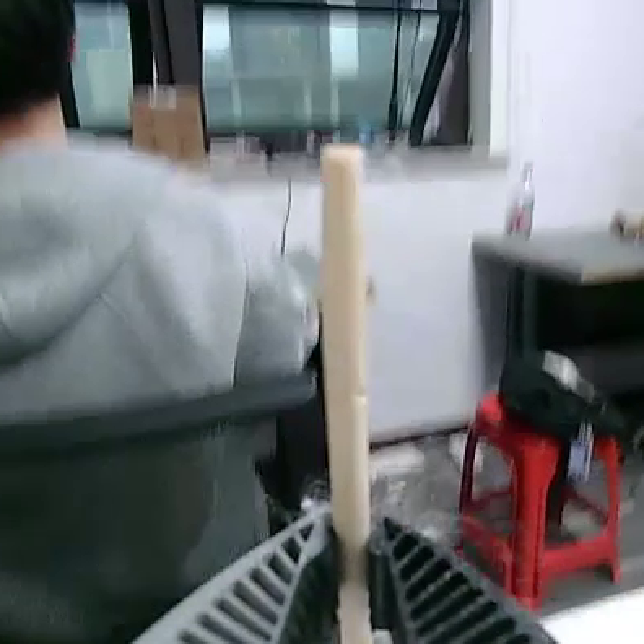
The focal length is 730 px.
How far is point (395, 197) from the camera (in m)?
1.993
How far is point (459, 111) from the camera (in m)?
2.263
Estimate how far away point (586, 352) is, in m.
2.199
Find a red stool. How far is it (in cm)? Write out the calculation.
Position in the image: (527, 561)
Opposite edges: (539, 433), (539, 607)
Size in the image = 607 - 433 = 174 px
Physical size: about 38.6 cm
Depth = focal length * physical size / size in the image = 730 * 38.6 / 174 = 161.9 cm
